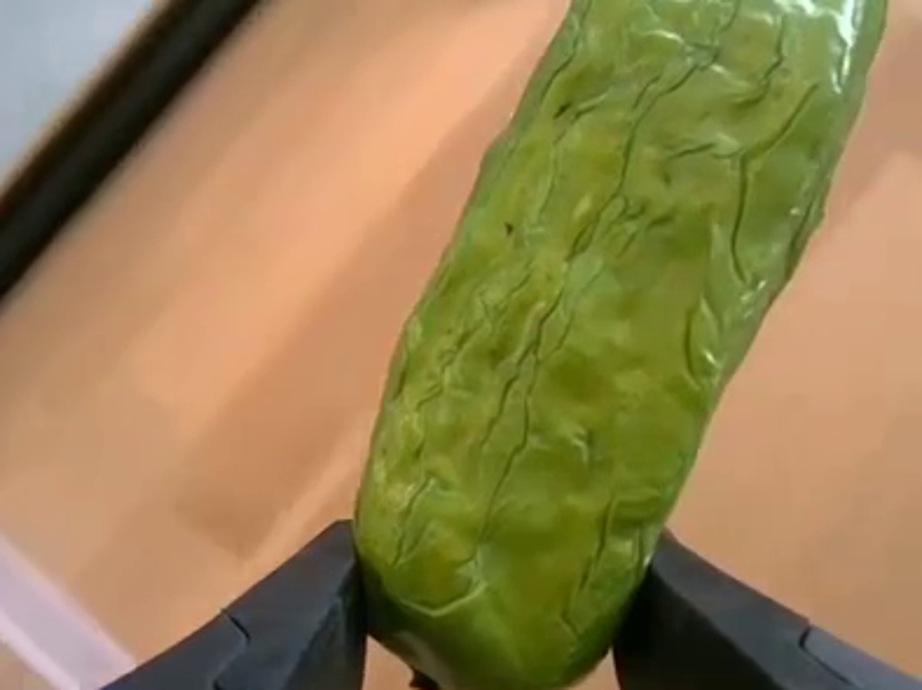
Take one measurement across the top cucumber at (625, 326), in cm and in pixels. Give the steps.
Real size ≈ 3.7 cm
Edges: (452, 241), (729, 377)
Apparent size = √((729 − 452)² + (377 − 241)²) = 309 px
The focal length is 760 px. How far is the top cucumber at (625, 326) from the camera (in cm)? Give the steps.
Distance = focal length × real size ÷ apparent size = 760 × 3.7 ÷ 309 = 9.1 cm
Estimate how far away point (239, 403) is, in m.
0.305
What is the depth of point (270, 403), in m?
0.304
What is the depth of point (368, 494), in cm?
9.6
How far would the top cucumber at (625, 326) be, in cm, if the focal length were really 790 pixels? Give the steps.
Distance = focal length × real size ÷ apparent size = 790 × 3.7 ÷ 309 = 9.5 cm
